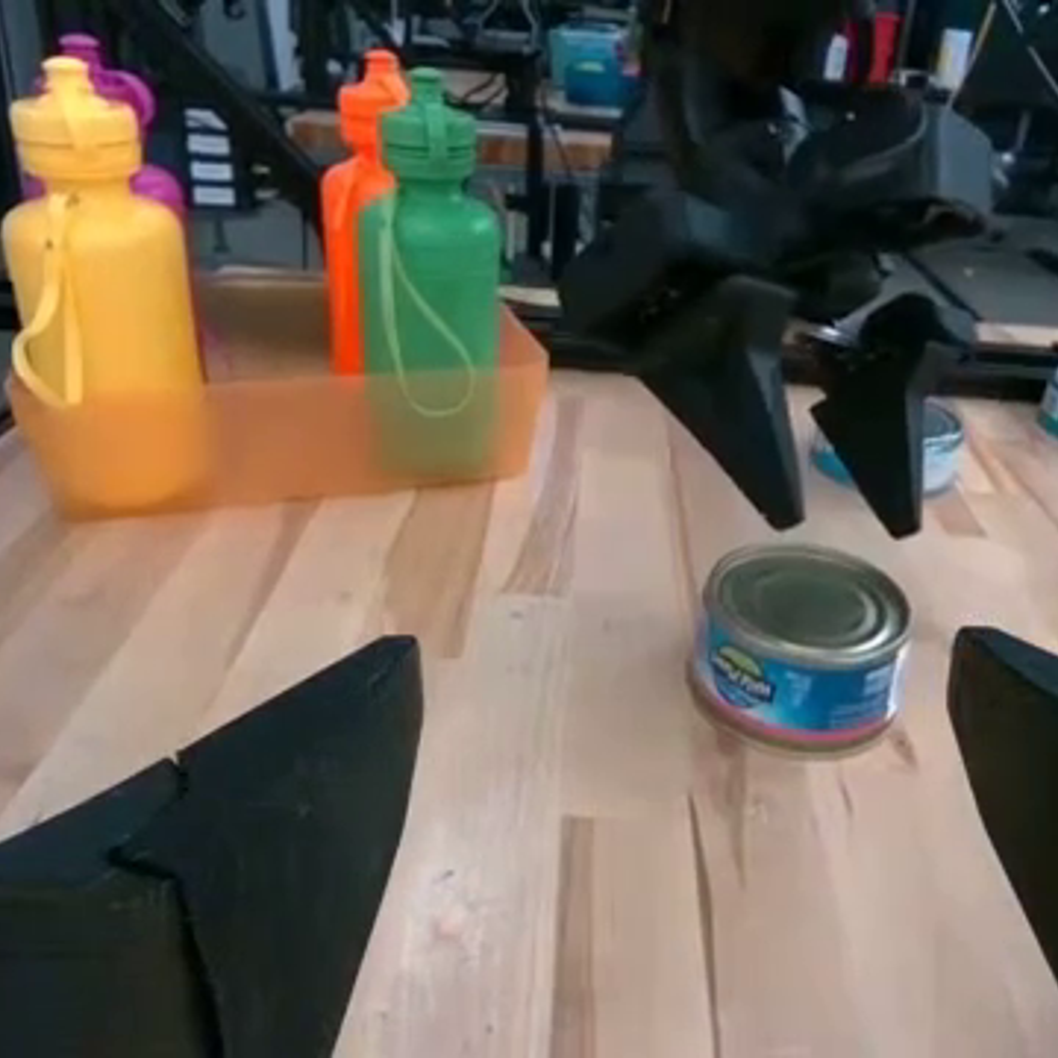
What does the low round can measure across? About 7.6 centimeters across.
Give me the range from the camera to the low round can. That's 34.7 centimeters.
